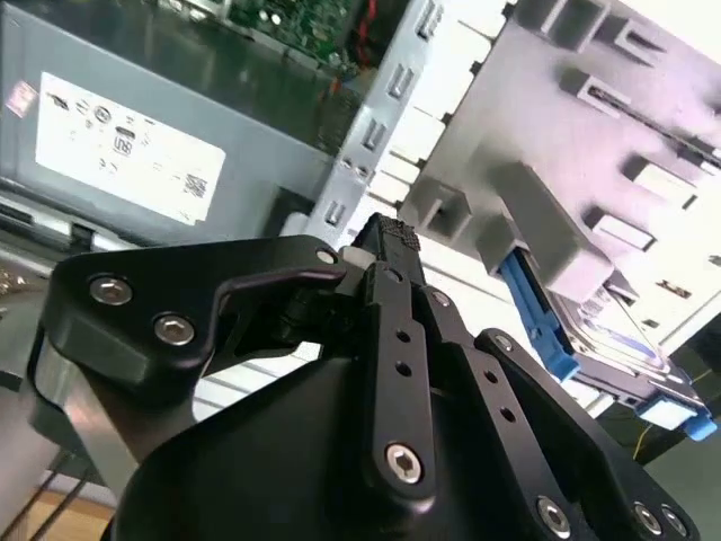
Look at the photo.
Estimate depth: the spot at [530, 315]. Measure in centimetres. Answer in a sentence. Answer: The camera is separated from the spot at [530, 315] by 29.4 cm.
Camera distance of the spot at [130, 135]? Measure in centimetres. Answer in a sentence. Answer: From the viewpoint of this photo, the spot at [130, 135] is 19.2 cm away.
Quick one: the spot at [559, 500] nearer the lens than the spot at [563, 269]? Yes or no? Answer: yes
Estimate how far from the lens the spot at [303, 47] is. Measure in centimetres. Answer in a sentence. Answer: Seen from the camera, the spot at [303, 47] lies at a depth of 29.9 cm.
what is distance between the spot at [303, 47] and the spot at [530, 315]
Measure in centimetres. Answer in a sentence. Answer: Measured point to point, the spot at [303, 47] and the spot at [530, 315] are 23.4 cm apart.
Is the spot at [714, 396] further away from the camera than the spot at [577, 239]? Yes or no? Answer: yes
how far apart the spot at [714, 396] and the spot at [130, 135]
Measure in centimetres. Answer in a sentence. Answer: The spot at [130, 135] lies at a distance from the spot at [714, 396] of about 195.2 cm.
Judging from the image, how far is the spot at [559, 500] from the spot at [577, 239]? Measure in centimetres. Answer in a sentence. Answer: The straight-line distance between the spot at [559, 500] and the spot at [577, 239] is 19.5 cm.
